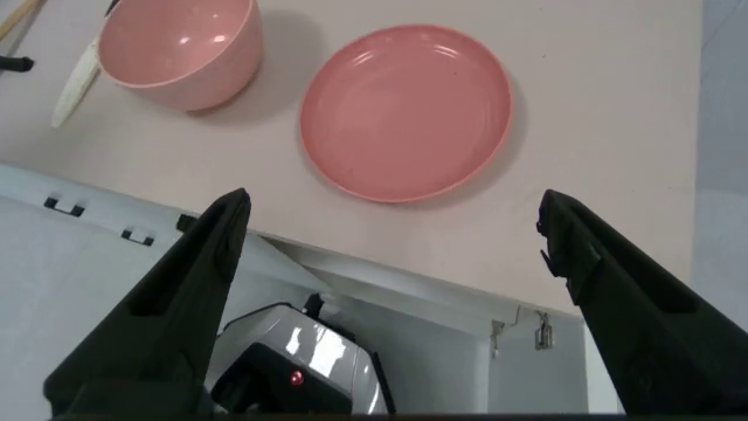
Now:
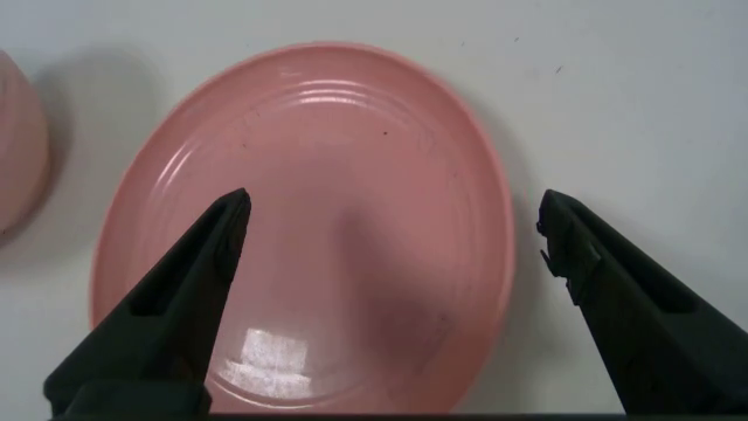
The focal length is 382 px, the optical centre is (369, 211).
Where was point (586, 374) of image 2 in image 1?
[534, 170]
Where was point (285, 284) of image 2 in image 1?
[399, 132]
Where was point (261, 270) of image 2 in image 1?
[387, 126]
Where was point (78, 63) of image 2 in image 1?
[269, 17]
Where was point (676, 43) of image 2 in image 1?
[596, 49]
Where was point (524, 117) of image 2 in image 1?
[523, 72]
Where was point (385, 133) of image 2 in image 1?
[456, 71]
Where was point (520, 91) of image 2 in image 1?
[523, 61]
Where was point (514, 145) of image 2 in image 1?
[517, 83]
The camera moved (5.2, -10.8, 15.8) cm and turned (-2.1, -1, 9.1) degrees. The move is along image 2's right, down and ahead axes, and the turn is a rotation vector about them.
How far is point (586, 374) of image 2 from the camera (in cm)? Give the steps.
Same point in image 1: (534, 170)
Lens distortion: small
Without the rotation = (534, 170) rotated by (2.1, 1, -9.1) degrees = (533, 129)
Parallax in y = 129 - 374 = -245 px
Pixels from centre = 129 - 211 = -82 px
Depth = (focal length · move down - pixels from centre · move ahead) / parallax = (382 · (-10.8) - (-82) · 15.8) / (-245) = (-4125.6 - (-1295.6)) / (-245) = -2830 / (-245) = 11.6 cm
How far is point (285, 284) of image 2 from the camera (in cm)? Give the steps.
Same point in image 1: (399, 132)
Lens distortion: small
Without the rotation = (399, 132) rotated by (2.1, 1, -9.1) degrees = (392, 113)
Parallax in y = 113 - 284 = -171 px
Pixels from centre = 113 - 211 = -98 px
Depth = (focal length · move down - pixels from centre · move ahead) / parallax = (382 · (-10.8) - (-98) · 15.8) / (-171) = (-4125.6 - (-1548.4)) / (-171) = -2577.2 / (-171) = 15.1 cm
